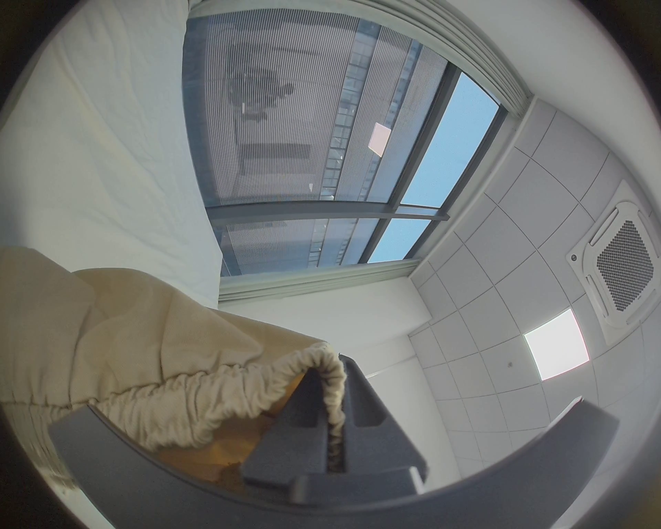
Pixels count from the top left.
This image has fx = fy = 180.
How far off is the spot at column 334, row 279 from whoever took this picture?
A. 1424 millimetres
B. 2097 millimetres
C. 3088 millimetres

B. 2097 millimetres

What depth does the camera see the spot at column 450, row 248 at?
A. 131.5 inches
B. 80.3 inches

B. 80.3 inches

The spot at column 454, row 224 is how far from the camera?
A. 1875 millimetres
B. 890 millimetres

A. 1875 millimetres

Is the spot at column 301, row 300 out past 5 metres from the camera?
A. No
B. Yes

A. No

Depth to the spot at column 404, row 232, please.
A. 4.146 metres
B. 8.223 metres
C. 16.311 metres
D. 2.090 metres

D. 2.090 metres

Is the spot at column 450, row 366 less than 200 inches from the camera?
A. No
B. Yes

B. Yes

